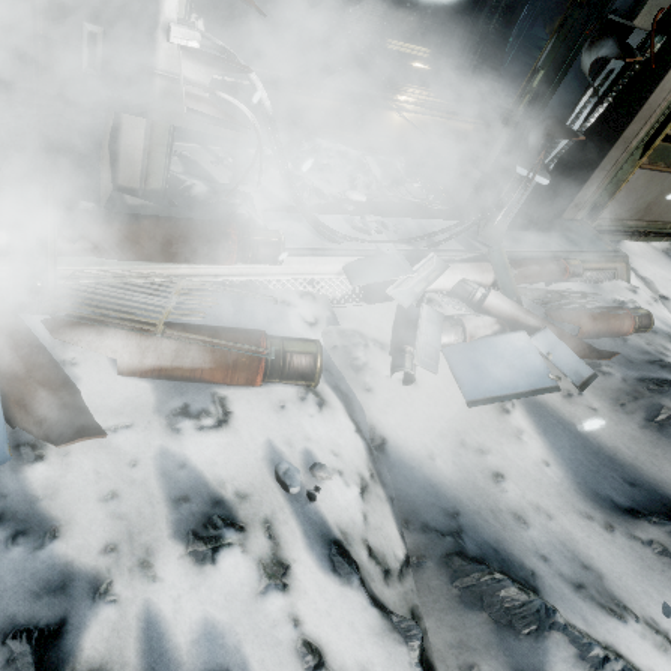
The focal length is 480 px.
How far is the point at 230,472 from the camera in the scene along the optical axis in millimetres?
2389

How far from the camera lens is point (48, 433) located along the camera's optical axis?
215 cm

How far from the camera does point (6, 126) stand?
2.83 m

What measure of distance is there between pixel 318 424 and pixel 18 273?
1970mm

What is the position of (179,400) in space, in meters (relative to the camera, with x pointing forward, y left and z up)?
(2.61, 0.87, -0.35)

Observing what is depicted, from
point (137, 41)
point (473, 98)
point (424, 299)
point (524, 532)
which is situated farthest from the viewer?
point (473, 98)

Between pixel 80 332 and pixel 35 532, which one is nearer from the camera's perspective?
pixel 35 532

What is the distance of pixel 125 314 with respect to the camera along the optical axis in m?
2.62

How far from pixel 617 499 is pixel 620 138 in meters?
4.13

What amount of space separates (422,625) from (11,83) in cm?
386

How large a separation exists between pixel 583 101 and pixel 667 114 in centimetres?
217

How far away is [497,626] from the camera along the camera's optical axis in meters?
2.60

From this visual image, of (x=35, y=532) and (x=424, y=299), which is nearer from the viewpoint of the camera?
(x=35, y=532)

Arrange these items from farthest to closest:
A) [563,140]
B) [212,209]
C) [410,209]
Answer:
1. [410,209]
2. [563,140]
3. [212,209]

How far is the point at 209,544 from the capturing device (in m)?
1.97

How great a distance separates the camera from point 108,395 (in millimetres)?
2494

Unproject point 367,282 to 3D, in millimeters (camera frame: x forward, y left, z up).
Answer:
(3777, -229, 425)

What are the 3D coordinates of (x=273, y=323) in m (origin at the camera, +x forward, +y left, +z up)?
(3.37, 0.45, 0.10)

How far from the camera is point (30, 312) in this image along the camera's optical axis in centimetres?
265

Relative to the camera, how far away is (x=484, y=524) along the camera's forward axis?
3.05 metres

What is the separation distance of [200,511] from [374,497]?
43.1 inches

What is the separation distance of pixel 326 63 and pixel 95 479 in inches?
389

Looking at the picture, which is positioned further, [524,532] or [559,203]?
[559,203]
